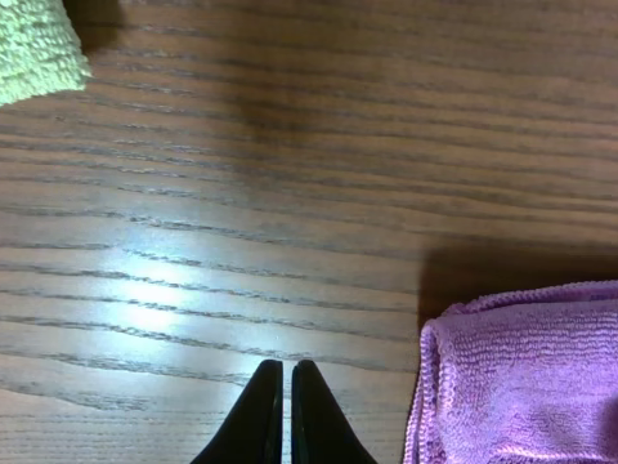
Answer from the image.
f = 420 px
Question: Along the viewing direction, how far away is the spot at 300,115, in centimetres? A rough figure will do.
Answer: About 13 cm

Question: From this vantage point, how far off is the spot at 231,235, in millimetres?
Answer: About 143 mm

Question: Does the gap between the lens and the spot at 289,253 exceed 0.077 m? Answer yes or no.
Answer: Yes

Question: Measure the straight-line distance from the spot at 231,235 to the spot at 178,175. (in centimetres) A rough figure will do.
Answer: About 3 cm

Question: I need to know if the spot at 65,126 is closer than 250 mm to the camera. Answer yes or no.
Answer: Yes

